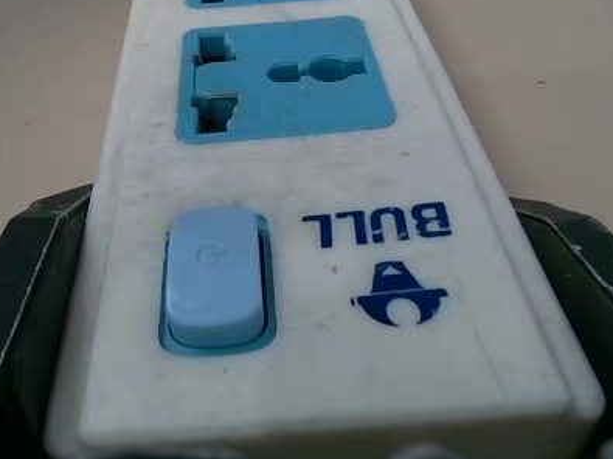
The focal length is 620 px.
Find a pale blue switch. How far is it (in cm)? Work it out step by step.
Position in the image: (214, 293)
Edges: (214, 207), (214, 348)
Span in pixels = 348 - 207 = 141 px
True span: about 1.6 cm
Depth = focal length * true span / span in pixels = 620 * 1.6 / 141 = 7.0 cm
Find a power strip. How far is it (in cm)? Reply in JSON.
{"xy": [312, 290], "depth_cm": 6.8}
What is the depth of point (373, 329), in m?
0.06
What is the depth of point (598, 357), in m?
0.06
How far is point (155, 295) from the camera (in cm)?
6.8
